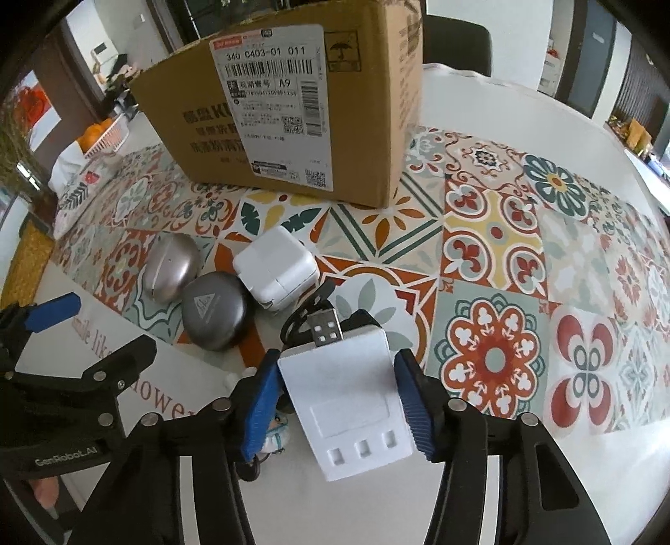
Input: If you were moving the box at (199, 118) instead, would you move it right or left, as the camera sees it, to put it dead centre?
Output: right
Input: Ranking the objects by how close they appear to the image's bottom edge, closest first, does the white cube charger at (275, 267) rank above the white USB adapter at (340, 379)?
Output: no
